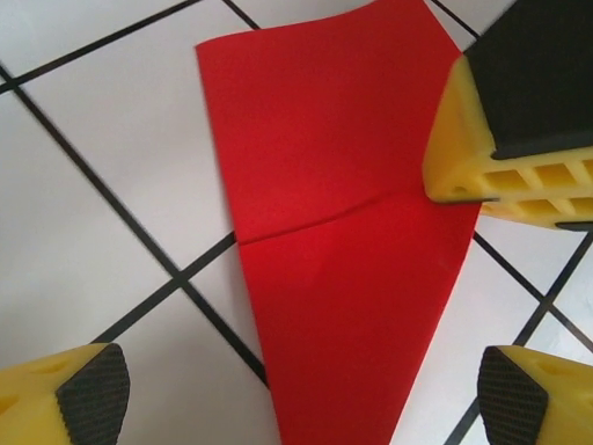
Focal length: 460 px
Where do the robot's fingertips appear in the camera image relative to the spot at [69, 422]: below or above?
above
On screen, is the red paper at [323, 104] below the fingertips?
no
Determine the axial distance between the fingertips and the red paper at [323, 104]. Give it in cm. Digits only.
12.9
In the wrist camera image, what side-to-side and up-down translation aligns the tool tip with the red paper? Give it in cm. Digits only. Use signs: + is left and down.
(-1.0, -2.0)
